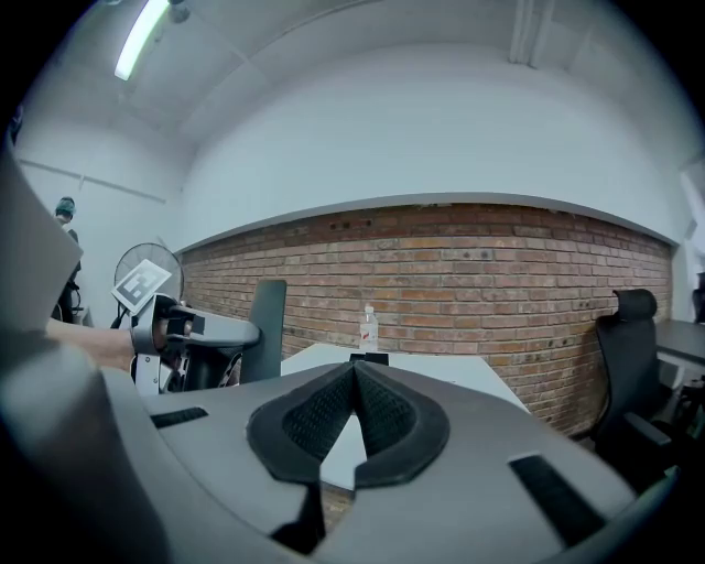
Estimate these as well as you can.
> How far would I have to move to get from the surface at x=489, y=267 to the surface at x=469, y=173 in a straight line? (in cm)
~40.6 cm
> Who's closer to the camera, the surface at x=489, y=267 or the surface at x=220, y=288?
The surface at x=489, y=267
> What depth would a depth sensor at the camera report for the surface at x=213, y=206? (in cm)
~109.4 cm
> Estimate depth: the surface at x=224, y=242. (in cm)
~123.7 cm
> Please identify which of the surface at x=296, y=379 and the surface at x=369, y=149 is nearest the camera.
The surface at x=296, y=379
> Estimate the distance that separates the surface at x=224, y=242 and the surface at x=369, y=149. (in cm)
~137.6 cm
